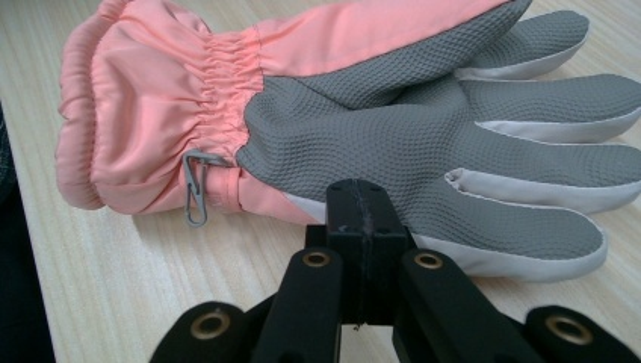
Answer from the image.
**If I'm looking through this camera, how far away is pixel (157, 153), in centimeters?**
Pixel (157, 153) sits about 12cm away.

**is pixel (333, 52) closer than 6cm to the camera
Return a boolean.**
False

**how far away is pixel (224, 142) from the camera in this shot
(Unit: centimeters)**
Estimated at 11cm.

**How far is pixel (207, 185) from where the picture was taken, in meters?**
Around 0.12m.

